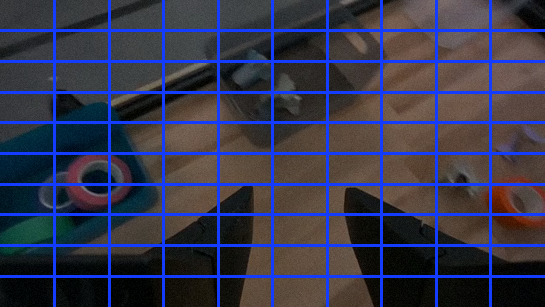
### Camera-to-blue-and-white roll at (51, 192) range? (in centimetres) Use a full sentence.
The blue-and-white roll at (51, 192) lies at roughly 30.8 centimeters from the camera.

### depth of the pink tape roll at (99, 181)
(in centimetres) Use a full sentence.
From the lens, the pink tape roll at (99, 181) is about 32.4 centimeters away.

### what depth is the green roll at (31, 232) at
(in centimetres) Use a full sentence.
Judging by eye, the green roll at (31, 232) is 25.9 centimeters from the camera.

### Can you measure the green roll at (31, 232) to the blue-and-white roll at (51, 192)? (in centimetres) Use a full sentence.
The distance separating the green roll at (31, 232) and the blue-and-white roll at (51, 192) is roughly 6.2 centimeters.

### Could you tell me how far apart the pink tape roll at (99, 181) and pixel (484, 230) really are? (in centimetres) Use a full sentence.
The distance from the pink tape roll at (99, 181) to pixel (484, 230) is 47.9 centimeters.

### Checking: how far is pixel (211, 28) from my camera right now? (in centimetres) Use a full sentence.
The distance between the camera and pixel (211, 28) comes out to 156.6 centimeters.

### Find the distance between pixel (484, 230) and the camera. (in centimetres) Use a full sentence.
The distance between the lens and pixel (484, 230) is 34.5 centimeters.

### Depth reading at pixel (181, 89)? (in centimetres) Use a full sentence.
The distance from the camera to pixel (181, 89) is 38.7 centimeters.

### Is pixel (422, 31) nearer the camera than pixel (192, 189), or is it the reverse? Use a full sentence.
Comparing how far pixel (422, 31) and pixel (192, 189) are from the camera, the nearer is pixel (192, 189).

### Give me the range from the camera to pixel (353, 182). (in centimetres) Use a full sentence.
The picture puts pixel (353, 182) at a depth of 35.9 centimeters.

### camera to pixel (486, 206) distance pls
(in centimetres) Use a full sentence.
The distance between the lens and pixel (486, 206) is 35.7 centimeters.

